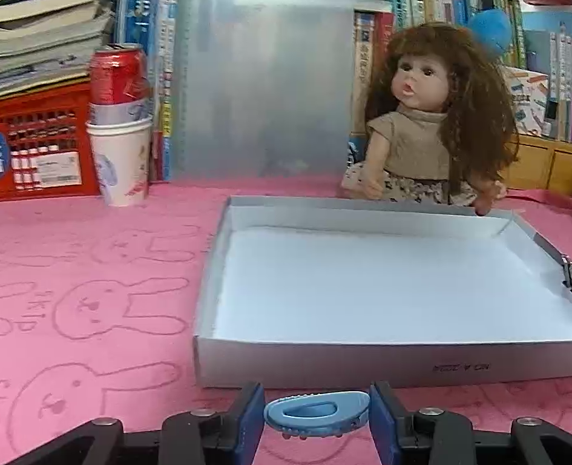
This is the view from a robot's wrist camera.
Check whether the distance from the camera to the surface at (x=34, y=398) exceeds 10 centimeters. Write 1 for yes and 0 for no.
1
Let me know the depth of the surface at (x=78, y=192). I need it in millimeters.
543 millimeters
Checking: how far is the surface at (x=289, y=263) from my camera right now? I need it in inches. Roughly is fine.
15 inches
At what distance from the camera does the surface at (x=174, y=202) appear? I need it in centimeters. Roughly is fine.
52 centimeters
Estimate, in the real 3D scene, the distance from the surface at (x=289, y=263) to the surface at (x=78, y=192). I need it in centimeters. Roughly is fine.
33 centimeters
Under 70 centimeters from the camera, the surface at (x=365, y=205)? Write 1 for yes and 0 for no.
1
